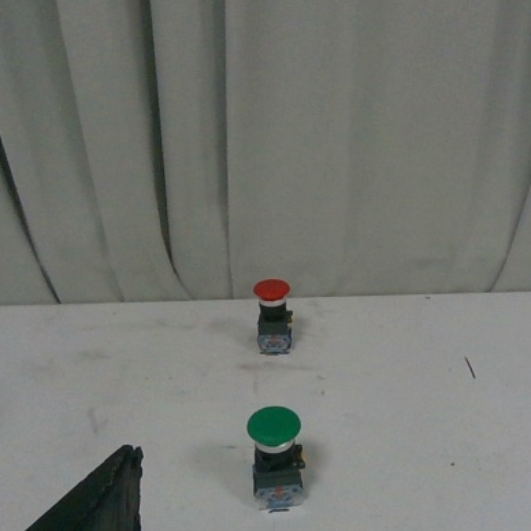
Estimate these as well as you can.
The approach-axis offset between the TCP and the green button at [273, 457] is 225 millimeters.
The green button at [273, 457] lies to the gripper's left.
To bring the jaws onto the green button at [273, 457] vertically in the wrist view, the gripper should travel 218 millimeters down.
